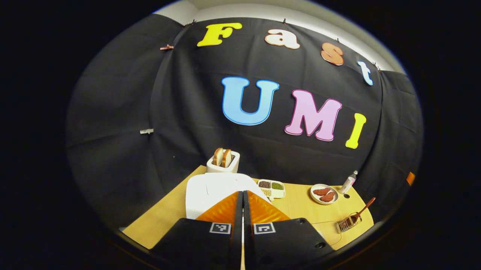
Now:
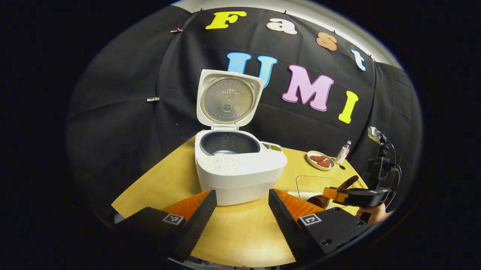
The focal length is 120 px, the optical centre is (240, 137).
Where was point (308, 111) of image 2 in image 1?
[313, 143]
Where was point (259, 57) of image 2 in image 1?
[258, 83]
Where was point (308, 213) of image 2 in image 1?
on the gripper
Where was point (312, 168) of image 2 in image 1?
[315, 204]
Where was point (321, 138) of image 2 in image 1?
[326, 170]
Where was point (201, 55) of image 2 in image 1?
[194, 79]
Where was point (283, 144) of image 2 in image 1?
[286, 180]
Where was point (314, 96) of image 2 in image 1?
[320, 125]
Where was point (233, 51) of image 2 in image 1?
[229, 75]
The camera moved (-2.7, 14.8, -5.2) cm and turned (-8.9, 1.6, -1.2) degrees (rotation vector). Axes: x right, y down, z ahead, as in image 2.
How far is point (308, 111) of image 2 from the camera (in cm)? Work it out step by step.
Match in image 1: (313, 143)
Lens distortion: too large to triangulate
Depth by eye ≈ 70.6 cm
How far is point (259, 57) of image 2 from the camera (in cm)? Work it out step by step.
Match in image 1: (258, 83)
Lens distortion: too large to triangulate
Depth by eye ≈ 61.0 cm
